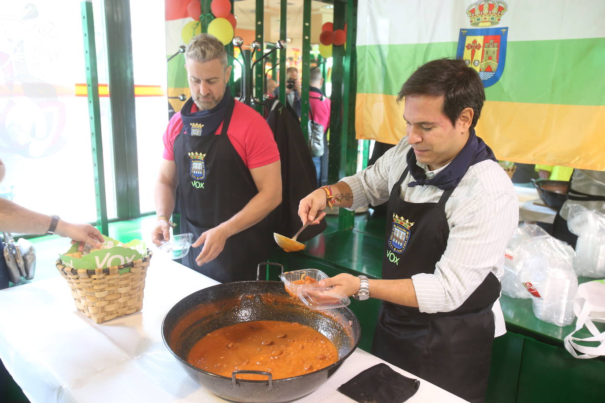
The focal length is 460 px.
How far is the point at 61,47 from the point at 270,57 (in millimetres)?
1607

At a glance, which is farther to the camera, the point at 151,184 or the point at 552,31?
the point at 151,184

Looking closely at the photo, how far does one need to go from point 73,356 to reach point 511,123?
2.43 meters

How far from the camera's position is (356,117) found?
11.0 ft

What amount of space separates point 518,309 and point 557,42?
139 cm

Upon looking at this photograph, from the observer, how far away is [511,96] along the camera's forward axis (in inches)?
101

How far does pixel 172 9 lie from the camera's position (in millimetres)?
3314

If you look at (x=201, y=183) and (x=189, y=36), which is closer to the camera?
(x=201, y=183)

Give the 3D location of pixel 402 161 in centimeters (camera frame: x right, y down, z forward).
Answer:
(39, -16, 177)

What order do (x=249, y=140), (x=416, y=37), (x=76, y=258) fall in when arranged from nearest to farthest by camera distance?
(x=76, y=258) → (x=249, y=140) → (x=416, y=37)

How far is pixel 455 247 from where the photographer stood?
4.44 feet

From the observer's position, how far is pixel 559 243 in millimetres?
2381

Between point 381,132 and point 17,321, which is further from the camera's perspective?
point 381,132

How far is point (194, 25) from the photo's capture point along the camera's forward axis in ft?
10.2

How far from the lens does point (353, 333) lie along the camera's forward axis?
1344 millimetres

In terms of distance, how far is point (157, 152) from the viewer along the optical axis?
4.88m

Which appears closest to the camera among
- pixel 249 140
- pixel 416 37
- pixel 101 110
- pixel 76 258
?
pixel 76 258

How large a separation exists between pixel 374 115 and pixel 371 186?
1457mm

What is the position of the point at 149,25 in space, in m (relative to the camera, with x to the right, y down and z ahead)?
(-1.50, -1.73, 4.46)

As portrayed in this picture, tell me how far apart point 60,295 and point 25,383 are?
471 millimetres

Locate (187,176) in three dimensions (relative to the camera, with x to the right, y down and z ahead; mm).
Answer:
(-600, -130, 2381)

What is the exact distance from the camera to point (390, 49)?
3082mm

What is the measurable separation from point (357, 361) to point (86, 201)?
341 centimetres
